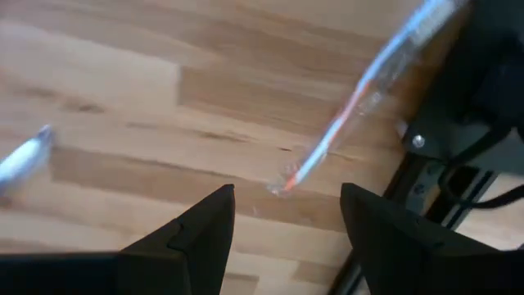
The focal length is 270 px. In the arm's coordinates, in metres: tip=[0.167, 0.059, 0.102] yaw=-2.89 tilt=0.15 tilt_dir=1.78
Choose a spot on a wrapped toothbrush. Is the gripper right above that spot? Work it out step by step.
Wrapped toothbrush: pixel (369, 93)
Spot straight below the gripper: (281, 99)
Error right in the image ≈ 0.070 m
Error up in the image ≈ 0.005 m
Image right, in the arm's axes = (cos(yaw), sin(yaw)) = (cos(-2.89), sin(-2.89)) = (-0.969, -0.249)
Image up, in the arm's axes = (-sin(yaw), cos(yaw)) = (0.249, -0.969)
Move = error right × image right + error up × image up = 0.070 × (-0.969, -0.249) + 0.005 × (0.249, -0.969) = (-0.067, -0.022) m
Target = tip + move = (0.167, 0.059) + (-0.067, -0.022) = (0.100, 0.037) m
Length of the move = √((-0.067)² + (-0.022)²) = 0.071 m
Lined up (within 0.02 m)? 0.071 ≥ 0.02, so no
